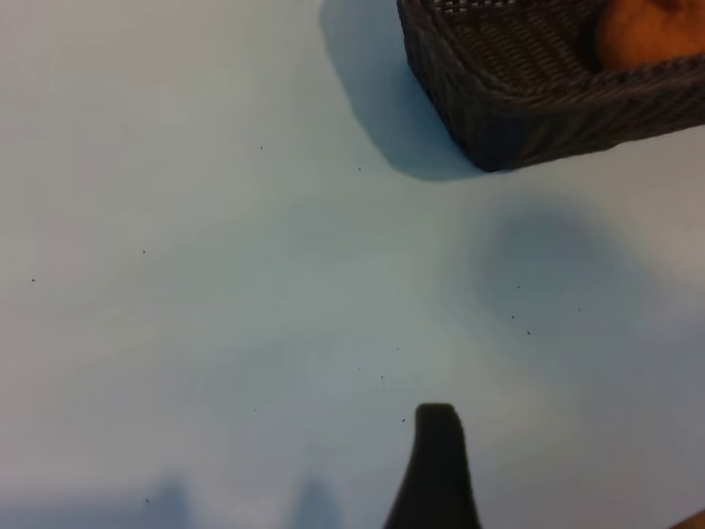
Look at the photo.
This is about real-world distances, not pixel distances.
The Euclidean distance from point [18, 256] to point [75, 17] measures 144 mm.
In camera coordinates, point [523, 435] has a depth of 186 mm.
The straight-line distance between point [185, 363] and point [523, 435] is 116 mm.
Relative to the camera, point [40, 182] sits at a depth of 235 mm.
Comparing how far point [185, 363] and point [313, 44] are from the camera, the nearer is point [185, 363].
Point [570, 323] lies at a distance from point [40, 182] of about 216 mm.
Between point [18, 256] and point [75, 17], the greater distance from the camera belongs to point [75, 17].
